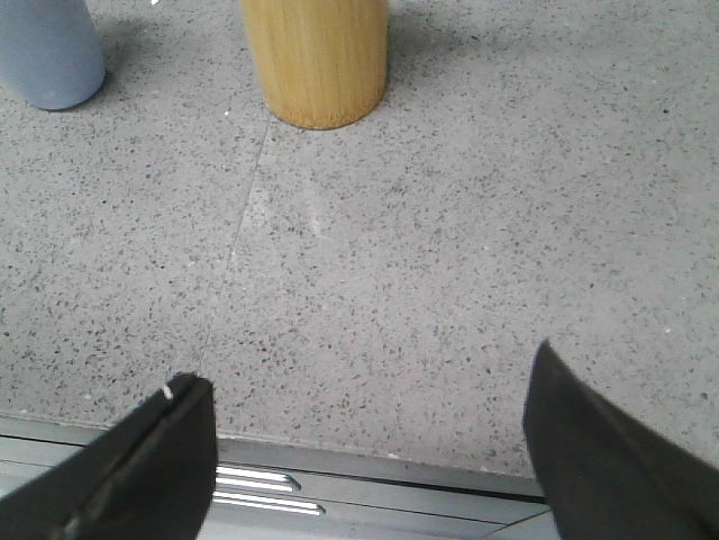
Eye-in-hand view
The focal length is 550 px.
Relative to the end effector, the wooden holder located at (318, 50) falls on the left.
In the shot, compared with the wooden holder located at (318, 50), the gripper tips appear lower.
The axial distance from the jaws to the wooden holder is 20.6 cm.
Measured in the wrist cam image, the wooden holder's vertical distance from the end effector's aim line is 7.0 cm up.
